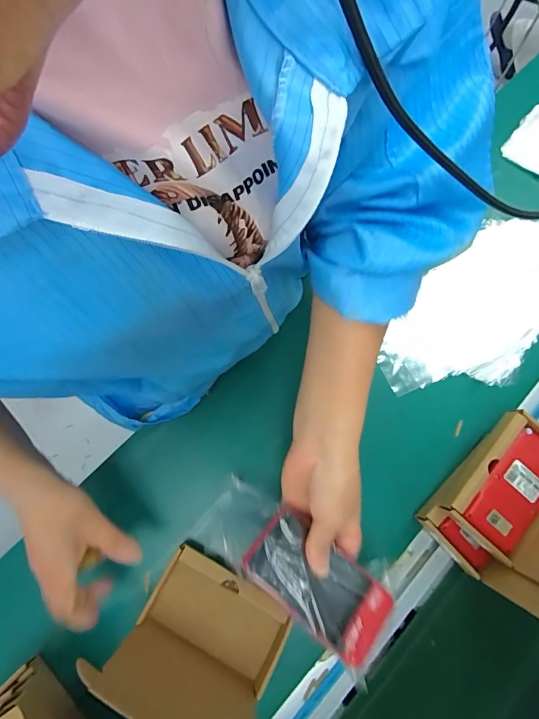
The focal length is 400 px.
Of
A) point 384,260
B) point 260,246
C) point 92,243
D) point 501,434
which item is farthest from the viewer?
point 501,434

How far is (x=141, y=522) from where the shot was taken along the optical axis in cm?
44.2

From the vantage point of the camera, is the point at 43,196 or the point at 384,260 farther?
the point at 384,260

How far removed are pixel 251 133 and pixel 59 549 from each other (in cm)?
32.8

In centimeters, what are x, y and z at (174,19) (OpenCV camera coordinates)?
(-3.5, -12.3, 14.6)

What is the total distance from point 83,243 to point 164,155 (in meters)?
0.055

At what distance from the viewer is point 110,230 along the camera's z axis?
6.62 inches

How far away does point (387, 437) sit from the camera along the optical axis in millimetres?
468

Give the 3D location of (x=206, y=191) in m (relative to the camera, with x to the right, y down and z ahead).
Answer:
(-0.029, -0.078, 0.186)

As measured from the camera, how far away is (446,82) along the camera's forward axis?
0.246 meters

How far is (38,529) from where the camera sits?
314mm

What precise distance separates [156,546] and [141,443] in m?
0.115

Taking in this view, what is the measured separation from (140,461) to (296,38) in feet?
1.410

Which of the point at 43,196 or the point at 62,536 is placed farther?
the point at 62,536

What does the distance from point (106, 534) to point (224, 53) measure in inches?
13.51

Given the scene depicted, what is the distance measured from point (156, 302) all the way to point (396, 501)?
35.7 cm

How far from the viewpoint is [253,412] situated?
1.622 feet

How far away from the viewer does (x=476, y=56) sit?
0.808 ft

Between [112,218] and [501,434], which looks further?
[501,434]

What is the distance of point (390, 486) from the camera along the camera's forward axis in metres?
0.452

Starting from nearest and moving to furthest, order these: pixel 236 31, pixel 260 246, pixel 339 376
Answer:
pixel 236 31
pixel 260 246
pixel 339 376

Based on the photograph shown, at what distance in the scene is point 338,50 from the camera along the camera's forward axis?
0.534 ft

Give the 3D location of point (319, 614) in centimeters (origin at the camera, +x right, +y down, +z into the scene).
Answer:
(3.9, 20.0, 31.6)
